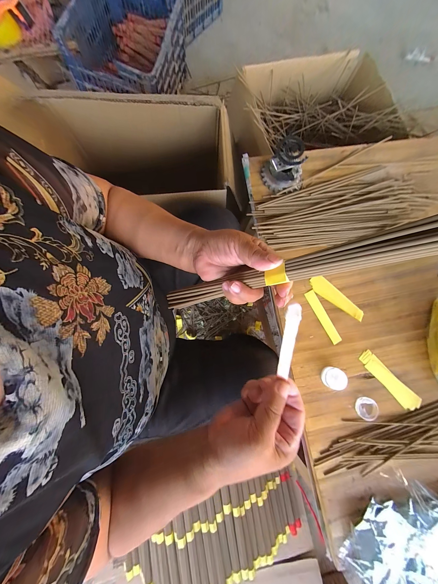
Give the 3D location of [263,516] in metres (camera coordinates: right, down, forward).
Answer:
(0.155, 0.776, 0.656)

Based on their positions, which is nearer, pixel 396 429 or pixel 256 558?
pixel 396 429

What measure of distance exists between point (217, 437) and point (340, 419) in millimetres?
289

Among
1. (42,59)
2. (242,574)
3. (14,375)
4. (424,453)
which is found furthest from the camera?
(42,59)

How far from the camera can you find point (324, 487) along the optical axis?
326 millimetres

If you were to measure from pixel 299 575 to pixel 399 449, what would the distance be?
75.3 cm

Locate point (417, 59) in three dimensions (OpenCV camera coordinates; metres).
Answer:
(1.082, -1.265, 1.033)

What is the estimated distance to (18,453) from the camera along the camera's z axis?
0.114 meters

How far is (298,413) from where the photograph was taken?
0.605 feet

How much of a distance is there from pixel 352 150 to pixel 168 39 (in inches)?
31.98

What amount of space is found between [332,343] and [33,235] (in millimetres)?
450

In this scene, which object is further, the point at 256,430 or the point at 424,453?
the point at 424,453

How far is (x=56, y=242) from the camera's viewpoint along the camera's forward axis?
0.155 metres

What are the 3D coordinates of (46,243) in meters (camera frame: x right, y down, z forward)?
(-0.135, -0.038, 0.149)

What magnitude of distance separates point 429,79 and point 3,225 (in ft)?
7.112

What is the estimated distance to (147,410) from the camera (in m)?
0.229

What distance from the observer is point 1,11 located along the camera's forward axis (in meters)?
0.636

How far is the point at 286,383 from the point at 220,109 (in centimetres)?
55.5

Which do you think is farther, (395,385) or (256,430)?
(395,385)

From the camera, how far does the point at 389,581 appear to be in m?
0.290

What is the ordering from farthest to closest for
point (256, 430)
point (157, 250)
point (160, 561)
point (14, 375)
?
point (160, 561)
point (157, 250)
point (256, 430)
point (14, 375)

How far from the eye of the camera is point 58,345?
0.483ft

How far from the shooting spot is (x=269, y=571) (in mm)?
658
